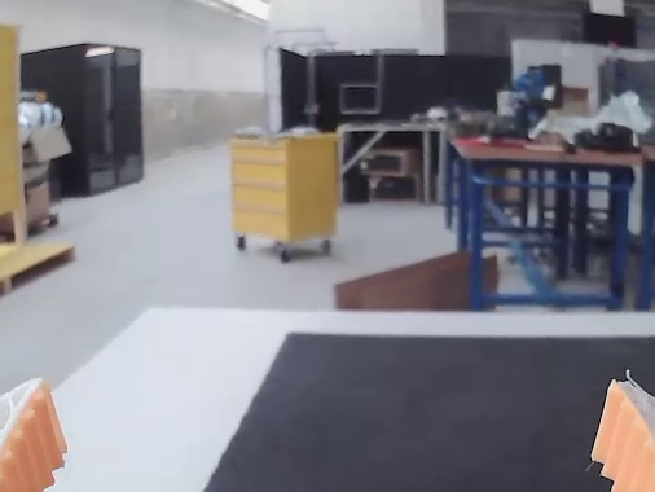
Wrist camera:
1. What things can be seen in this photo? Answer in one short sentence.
There are orange gripper fingers, a dark mat on a white table, a yellow drawer cabinet, a blue-legged workbench and a tall black cabinet.
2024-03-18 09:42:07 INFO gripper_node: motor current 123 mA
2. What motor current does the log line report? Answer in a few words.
123 mA
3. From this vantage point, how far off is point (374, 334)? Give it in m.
1.001 m
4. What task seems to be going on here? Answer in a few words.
None yet; the gripper is empty.
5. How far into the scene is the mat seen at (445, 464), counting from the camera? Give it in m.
0.624 m
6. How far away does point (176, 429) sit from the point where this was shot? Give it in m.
0.720 m
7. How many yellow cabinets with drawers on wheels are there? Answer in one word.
One
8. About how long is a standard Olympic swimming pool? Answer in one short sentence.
An Olympic swimming pool is 50 metres long.
